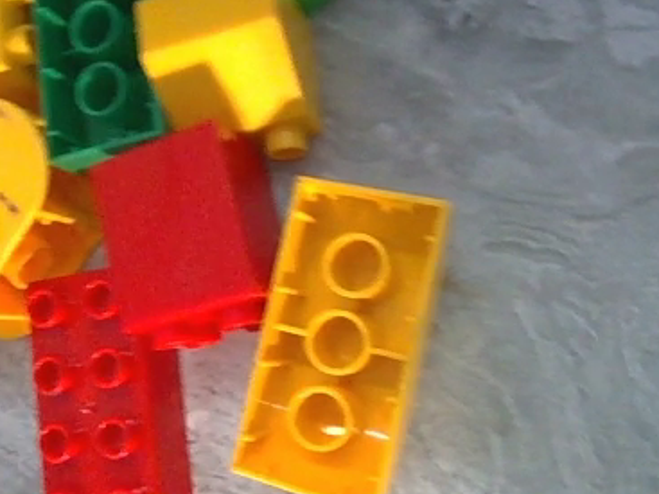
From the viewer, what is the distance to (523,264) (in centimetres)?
15.9

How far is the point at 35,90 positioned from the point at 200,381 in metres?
0.085

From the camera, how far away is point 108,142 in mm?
160

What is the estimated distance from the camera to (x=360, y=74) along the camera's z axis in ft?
0.567

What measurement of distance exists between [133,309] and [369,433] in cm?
5.5

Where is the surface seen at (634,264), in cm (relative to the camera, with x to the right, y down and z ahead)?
(6.2, 0.4, 15.4)

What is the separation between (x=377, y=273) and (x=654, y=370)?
0.059 metres

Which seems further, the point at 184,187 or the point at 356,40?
the point at 356,40

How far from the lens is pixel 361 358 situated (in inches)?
5.61

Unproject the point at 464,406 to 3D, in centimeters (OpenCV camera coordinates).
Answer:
(2.9, 3.5, 15.8)

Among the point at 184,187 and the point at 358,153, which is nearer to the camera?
the point at 184,187

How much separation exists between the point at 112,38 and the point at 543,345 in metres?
0.120

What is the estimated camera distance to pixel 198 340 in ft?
0.498

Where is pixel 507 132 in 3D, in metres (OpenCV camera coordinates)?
(0.039, -0.025, 0.163)

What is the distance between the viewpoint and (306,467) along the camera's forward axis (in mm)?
143

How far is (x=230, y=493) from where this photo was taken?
0.167 metres

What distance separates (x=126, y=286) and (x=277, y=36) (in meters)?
0.061

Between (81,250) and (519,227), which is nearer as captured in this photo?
(519,227)

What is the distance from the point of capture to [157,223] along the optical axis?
14.6cm

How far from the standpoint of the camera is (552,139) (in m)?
0.161
